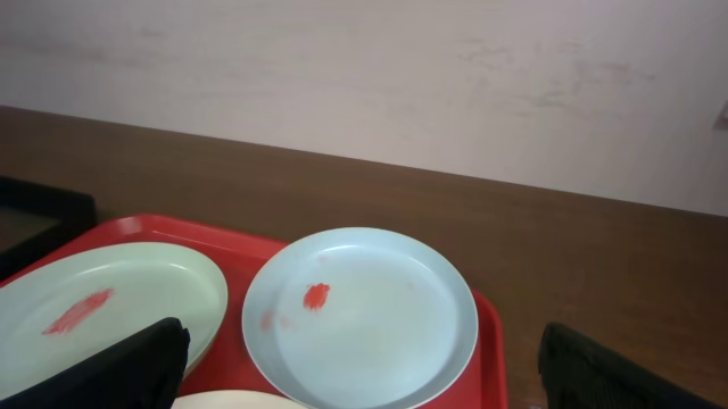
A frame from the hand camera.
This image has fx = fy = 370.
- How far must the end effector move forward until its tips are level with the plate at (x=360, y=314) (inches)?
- Roughly 7.2 in.
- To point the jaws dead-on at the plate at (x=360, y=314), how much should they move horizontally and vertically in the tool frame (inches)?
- Left by 0.1 in, then down by 6.0 in.
